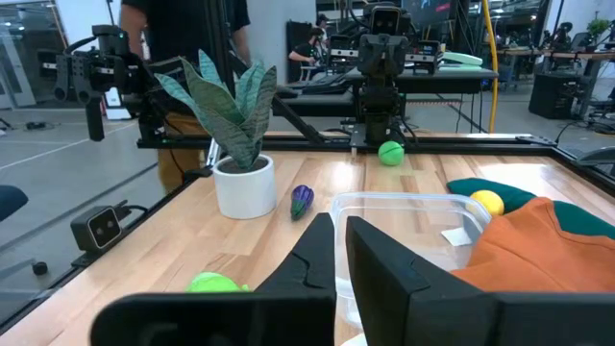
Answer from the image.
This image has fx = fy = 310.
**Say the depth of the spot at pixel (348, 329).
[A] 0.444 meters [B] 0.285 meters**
B

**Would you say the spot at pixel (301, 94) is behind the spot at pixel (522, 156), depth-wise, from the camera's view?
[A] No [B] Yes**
B

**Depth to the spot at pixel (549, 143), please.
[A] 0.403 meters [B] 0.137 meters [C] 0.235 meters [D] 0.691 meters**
D

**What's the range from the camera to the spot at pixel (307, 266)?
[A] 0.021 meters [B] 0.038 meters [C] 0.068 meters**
C

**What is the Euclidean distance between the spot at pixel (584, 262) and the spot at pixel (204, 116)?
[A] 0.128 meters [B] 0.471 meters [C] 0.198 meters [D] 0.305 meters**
B

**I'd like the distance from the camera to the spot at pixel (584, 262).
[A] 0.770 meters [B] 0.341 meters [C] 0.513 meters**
B

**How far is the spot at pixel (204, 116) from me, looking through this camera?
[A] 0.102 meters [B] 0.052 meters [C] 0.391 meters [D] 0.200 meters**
C

